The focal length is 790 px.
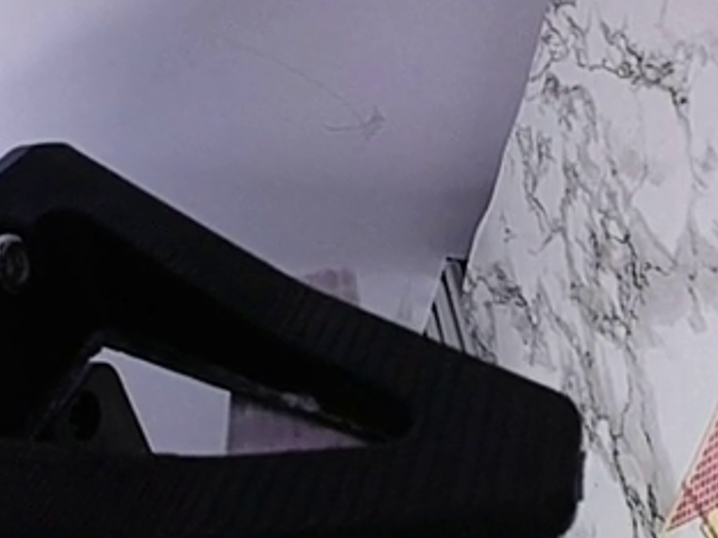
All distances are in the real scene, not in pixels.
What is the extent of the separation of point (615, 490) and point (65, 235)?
0.275 meters

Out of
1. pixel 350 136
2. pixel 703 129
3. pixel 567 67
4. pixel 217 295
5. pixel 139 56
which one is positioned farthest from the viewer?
pixel 350 136

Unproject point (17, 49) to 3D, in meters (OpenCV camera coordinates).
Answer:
(-0.225, -0.148, 0.479)

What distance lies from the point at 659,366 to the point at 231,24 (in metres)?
0.341

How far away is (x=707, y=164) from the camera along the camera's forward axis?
0.274 meters

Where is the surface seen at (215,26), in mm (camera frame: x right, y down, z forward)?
(-91, -157, 489)

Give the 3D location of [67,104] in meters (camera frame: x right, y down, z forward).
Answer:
(-0.198, -0.113, 0.508)

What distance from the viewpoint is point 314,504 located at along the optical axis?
0.071 m

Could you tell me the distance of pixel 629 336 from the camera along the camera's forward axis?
32.1 cm

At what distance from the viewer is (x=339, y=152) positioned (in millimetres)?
551

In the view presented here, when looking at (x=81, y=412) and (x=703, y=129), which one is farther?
(x=703, y=129)

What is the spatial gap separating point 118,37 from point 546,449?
47.6 cm

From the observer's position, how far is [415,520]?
0.071m

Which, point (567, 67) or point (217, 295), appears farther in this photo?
point (567, 67)

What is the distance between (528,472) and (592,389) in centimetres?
28.7

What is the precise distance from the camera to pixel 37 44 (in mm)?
480

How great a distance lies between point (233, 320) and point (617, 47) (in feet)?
1.064

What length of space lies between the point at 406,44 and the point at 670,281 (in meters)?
0.279

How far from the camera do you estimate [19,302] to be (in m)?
0.091

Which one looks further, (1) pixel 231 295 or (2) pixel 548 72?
(2) pixel 548 72

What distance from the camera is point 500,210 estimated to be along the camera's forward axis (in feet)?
1.653

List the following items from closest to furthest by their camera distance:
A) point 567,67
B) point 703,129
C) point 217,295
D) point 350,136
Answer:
point 217,295 → point 703,129 → point 567,67 → point 350,136

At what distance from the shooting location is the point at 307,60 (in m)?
0.509
